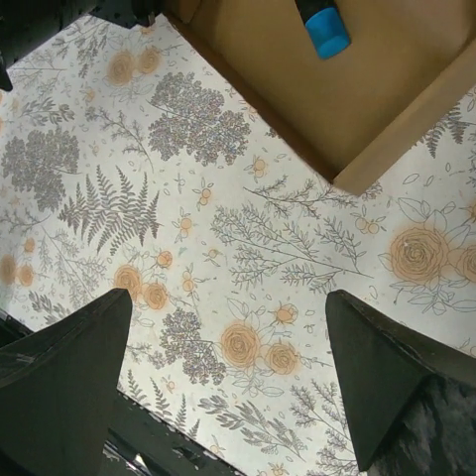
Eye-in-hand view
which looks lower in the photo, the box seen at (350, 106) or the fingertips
The fingertips.
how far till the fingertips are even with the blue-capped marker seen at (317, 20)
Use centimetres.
26.8 cm.
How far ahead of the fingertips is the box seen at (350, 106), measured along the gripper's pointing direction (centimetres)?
22.2 cm.
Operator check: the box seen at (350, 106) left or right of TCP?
Right.
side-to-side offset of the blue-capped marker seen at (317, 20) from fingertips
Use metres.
Right 0.069 m.
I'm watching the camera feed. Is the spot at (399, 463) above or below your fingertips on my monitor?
Below.
